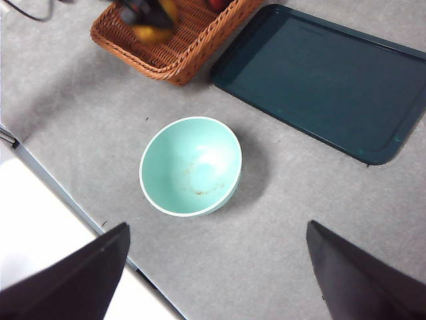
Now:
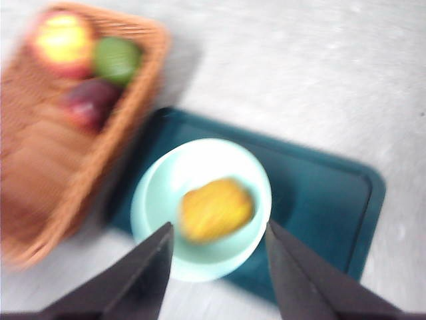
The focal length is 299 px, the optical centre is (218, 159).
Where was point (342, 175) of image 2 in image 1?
[412, 65]
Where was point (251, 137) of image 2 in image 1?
[340, 32]
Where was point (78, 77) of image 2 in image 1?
out of view
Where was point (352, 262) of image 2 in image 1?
[408, 123]
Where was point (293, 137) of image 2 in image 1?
[375, 36]
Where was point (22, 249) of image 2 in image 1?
[156, 68]
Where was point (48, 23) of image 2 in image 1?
out of view
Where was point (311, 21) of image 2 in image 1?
out of view
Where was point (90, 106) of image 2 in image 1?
out of view
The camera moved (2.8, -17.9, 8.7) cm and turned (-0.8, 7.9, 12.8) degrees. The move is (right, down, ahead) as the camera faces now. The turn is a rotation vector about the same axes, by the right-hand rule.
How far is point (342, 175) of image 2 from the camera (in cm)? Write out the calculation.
Match in image 1: (412, 65)
Lens distortion: small
Without the rotation = (412, 65) rotated by (0.8, -7.9, -12.8) degrees = (335, 33)
Shift in y = 33 - 175 = -142 px
Pixels from centre = 33 - 159 = -126 px
Depth = (focal length × move down - pixels from centre × move ahead) / shift = (299 × (-17.9) - (-126) × 8.7) / (-142) = (-5352.1 - (-1096.2)) / (-142) = -4255.9 / (-142) = 30.0 cm
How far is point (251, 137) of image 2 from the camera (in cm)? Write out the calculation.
Match in image 1: (340, 32)
Lens distortion: small
Without the rotation = (340, 32) rotated by (0.8, -7.9, -12.8) degrees = (265, 13)
Shift in y = 13 - 137 = -124 px
Pixels from centre = 13 - 159 = -146 px
Depth = (focal length × move down - pixels from centre × move ahead) / shift = (299 × (-17.9) - (-146) × 8.7) / (-124) = (-5352.1 - (-1270.2)) / (-124) = -4081.9 / (-124) = 32.9 cm
